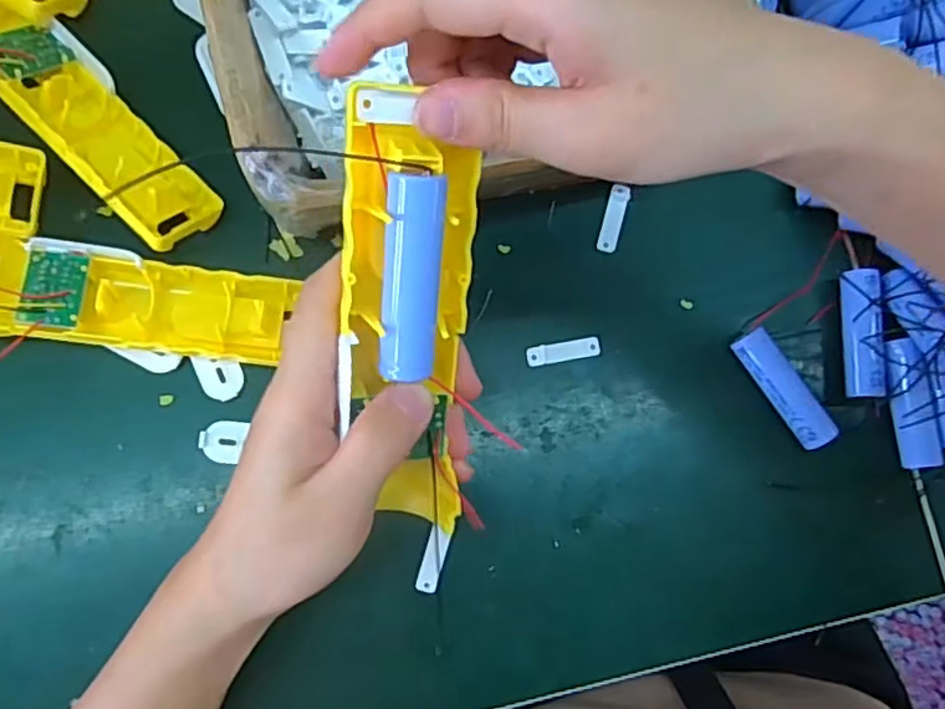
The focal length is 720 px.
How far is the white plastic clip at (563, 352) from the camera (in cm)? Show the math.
Edge pixels: (526, 359), (600, 345)
Physical size ≈ 3.8 cm
Size in pixels = √((600 − 526)² + (359 − 345)²) = 75 px
Distance from the camera = focal length × physical size / size in pixels = 720 × 3.8 / 75 = 36.5 cm
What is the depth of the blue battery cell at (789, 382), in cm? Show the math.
Edge pixels: (744, 334), (826, 445)
Physical size ≈ 7.0 cm
Size in pixels = √((826 − 744)² + (445 − 334)²) = 138 px
Distance from the camera = focal length × physical size / size in pixels = 720 × 7.0 / 138 = 36.5 cm
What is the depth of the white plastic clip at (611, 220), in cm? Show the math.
Edge pixels: (623, 185), (603, 253)
Physical size ≈ 3.7 cm
Size in pixels = √((623 − 603)² + (253 − 185)²) = 71 px
Distance from the camera = focal length × physical size / size in pixels = 720 × 3.7 / 71 = 37.5 cm
